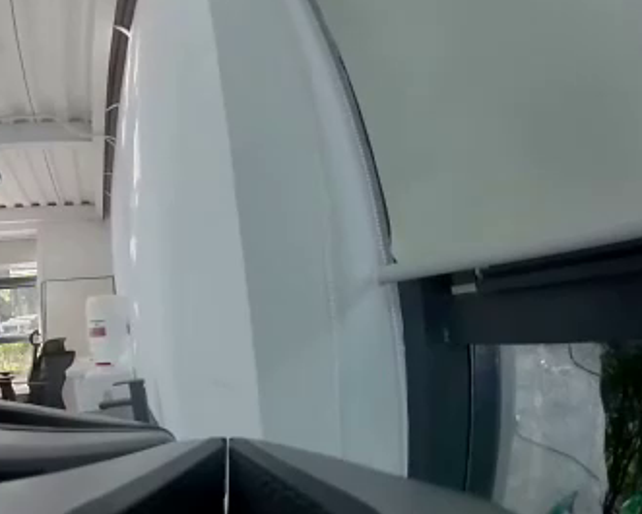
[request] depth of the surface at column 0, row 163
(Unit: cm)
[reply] around 180.9 centimetres
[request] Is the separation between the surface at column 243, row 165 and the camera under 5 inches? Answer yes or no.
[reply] no
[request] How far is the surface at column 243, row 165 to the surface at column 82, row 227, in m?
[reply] around 4.082 metres
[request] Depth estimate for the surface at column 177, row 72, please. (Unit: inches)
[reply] around 17.0 inches
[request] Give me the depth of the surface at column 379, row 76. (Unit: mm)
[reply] around 370 millimetres
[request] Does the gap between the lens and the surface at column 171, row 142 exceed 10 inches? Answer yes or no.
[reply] yes
